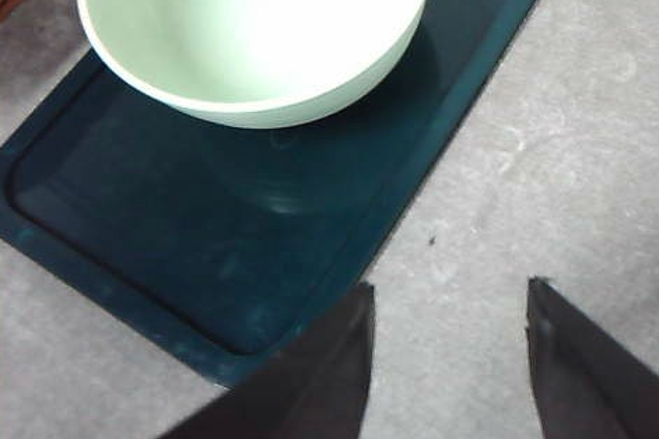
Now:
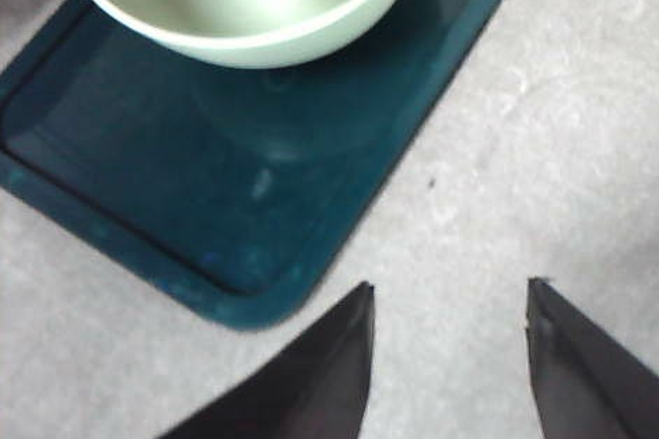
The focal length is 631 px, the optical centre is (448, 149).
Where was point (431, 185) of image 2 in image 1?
[431, 242]
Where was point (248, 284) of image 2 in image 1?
[250, 342]
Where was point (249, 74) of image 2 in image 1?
[255, 134]
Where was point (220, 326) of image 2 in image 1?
[222, 385]
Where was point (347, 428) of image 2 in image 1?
on the gripper
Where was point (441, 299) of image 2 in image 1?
[441, 358]
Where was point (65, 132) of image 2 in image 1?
[74, 190]
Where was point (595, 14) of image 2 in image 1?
[589, 75]
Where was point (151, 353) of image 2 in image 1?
[153, 412]
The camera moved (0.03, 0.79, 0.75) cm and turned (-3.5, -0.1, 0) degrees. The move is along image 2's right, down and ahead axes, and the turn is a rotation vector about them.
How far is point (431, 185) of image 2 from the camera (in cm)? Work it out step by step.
In image 1: (431, 242)
Lens distortion: small
Without the rotation = (431, 242) rotated by (3.5, 0.1, 0) degrees = (432, 203)
Shift in y = 203 - 185 = 18 px
Pixels from centre = 203 - 149 = 54 px
Depth = (focal length * move down - pixels from centre * move ahead) / shift = (631 * 0.79 - 54 * 0.75) / 18 = (498.49 - 40.5) / 18 = 457.99 / 18 = 25.4 cm
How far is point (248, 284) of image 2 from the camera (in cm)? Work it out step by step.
In image 1: (250, 342)
Lens distortion: small
Without the rotation = (250, 342) rotated by (3.5, 0.1, 0) degrees = (254, 300)
Shift in y = 300 - 284 = 16 px
Pixels from centre = 300 - 149 = 151 px
Depth = (focal length * move down - pixels from centre * move ahead) / shift = (631 * 0.79 - 151 * 0.75) / 16 = (498.49 - 113.25) / 16 = 385.24 / 16 = 24.1 cm
